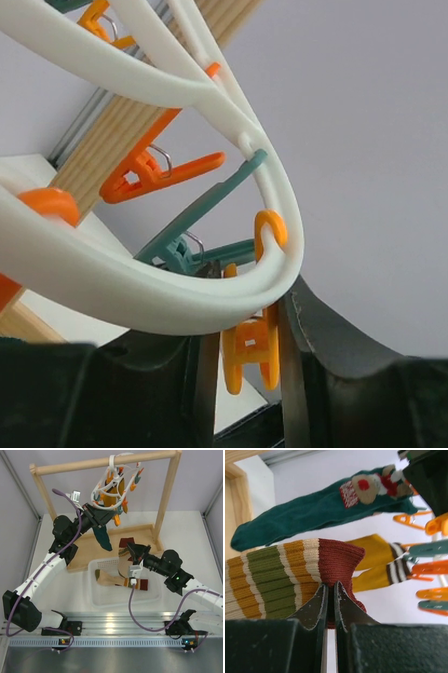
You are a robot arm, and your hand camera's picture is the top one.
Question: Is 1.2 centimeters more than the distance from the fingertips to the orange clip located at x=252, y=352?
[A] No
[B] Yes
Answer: A

